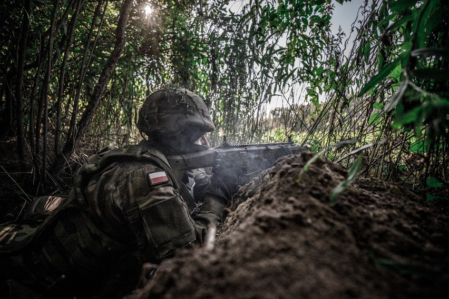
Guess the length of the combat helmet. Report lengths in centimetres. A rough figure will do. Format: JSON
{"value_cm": 29}
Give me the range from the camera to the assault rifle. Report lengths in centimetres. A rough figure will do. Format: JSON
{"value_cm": 107}
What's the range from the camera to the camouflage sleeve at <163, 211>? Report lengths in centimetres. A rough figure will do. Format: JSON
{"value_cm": 76}
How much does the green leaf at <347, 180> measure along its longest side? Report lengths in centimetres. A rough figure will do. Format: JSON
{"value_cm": 8}
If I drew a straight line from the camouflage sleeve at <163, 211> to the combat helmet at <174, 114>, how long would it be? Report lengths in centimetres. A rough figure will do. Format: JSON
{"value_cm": 39}
